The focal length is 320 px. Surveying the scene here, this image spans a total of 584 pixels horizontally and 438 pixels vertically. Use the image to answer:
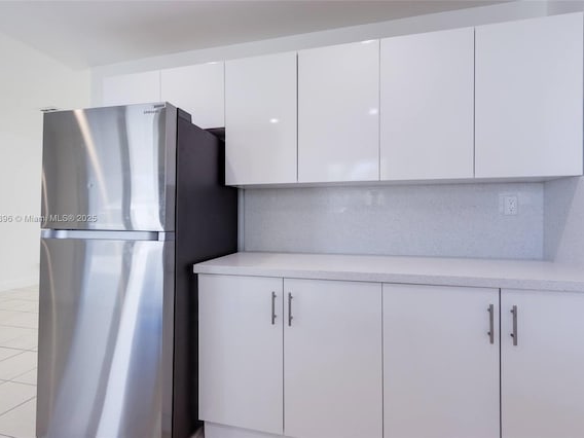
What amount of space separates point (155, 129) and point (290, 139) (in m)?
0.73

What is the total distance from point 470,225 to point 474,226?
0.9 inches

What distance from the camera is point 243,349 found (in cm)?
159

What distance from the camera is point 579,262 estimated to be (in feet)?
4.94

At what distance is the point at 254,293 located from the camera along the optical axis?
5.17 ft

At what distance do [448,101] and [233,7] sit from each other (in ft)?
4.70

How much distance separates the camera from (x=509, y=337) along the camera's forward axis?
4.26 ft

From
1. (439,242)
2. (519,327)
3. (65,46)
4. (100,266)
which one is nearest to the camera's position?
(519,327)

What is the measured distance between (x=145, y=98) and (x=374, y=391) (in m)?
2.20

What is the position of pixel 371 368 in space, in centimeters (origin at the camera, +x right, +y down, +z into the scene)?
(36, 67, 143)

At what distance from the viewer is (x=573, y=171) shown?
1.52 metres

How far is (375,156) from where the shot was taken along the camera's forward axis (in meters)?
1.75

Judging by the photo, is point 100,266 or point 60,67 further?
point 60,67

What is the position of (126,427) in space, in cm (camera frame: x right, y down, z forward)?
(-77, 97, 150)

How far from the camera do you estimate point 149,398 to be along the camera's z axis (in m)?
1.47

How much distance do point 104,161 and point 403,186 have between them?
5.60 ft

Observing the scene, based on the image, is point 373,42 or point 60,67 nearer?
point 373,42

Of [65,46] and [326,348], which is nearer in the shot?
[326,348]

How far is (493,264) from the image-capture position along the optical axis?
1678 mm

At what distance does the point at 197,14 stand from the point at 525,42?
190 centimetres

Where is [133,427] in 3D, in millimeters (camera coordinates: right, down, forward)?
(-739, 968, 1487)

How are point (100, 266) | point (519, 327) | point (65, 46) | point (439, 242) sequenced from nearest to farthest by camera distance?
1. point (519, 327)
2. point (100, 266)
3. point (439, 242)
4. point (65, 46)

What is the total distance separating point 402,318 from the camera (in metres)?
1.40
